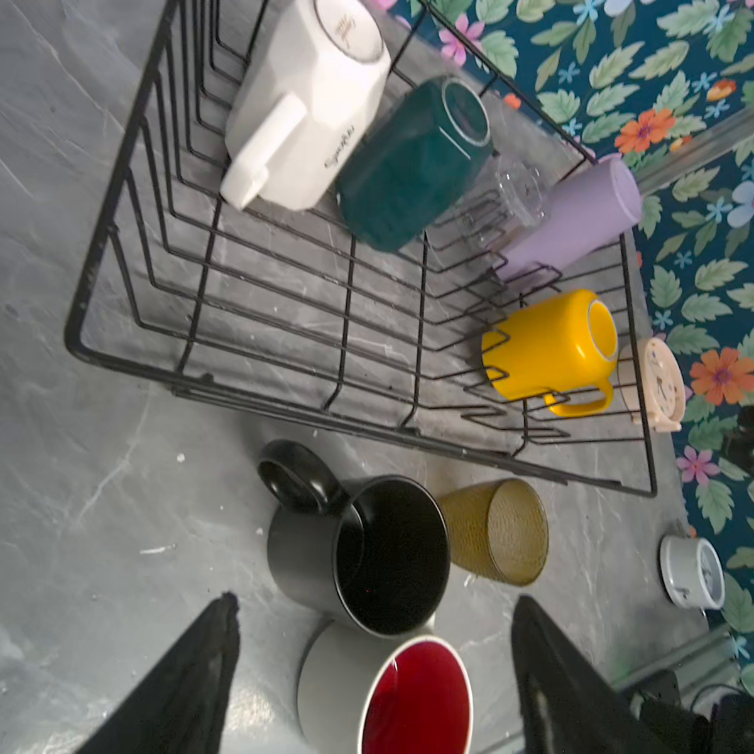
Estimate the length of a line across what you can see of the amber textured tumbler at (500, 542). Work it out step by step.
True span ≈ 7.5 cm
Opposite edges: (484, 482), (511, 583)
Span in the image = √((511 - 484)² + (583 - 482)²) = 105 px
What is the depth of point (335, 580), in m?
0.21
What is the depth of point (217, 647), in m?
0.08
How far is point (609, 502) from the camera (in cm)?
54.1
